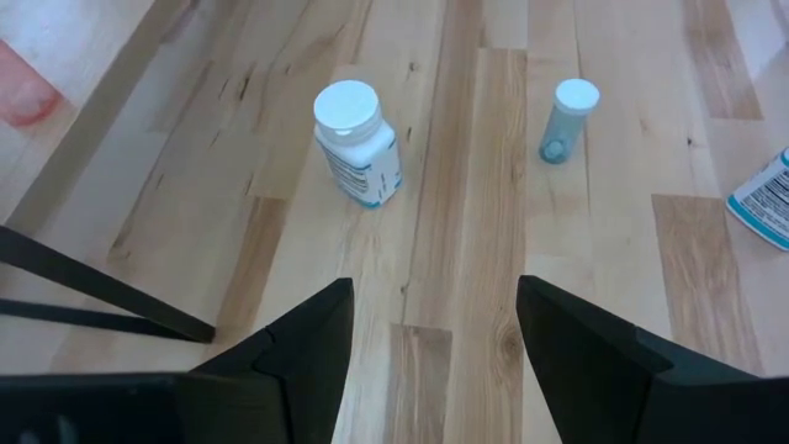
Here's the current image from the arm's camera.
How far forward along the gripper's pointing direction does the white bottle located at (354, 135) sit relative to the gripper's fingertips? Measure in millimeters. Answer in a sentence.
For the fingertips to be even with the white bottle located at (354, 135), the arm must advance 140 millimeters.

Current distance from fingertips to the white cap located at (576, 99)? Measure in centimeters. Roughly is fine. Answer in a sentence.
From the end effector fingertips to the white cap located at (576, 99) it is 20 centimeters.

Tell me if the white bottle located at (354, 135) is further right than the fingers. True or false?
false

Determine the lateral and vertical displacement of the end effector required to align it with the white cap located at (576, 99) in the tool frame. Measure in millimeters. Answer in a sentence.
The in-plane displacement from the gripper axis to the white cap located at (576, 99) amounts to 101 millimeters to the right and 45 millimeters up.

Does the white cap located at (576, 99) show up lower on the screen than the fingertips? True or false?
False.

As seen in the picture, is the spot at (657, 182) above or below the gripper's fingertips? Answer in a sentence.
In the picture, the spot at (657, 182) is above the gripper's fingertips.

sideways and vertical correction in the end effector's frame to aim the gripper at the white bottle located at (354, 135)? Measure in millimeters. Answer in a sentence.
The in-plane displacement from the gripper axis to the white bottle located at (354, 135) amounts to 36 millimeters to the left and 26 millimeters up.

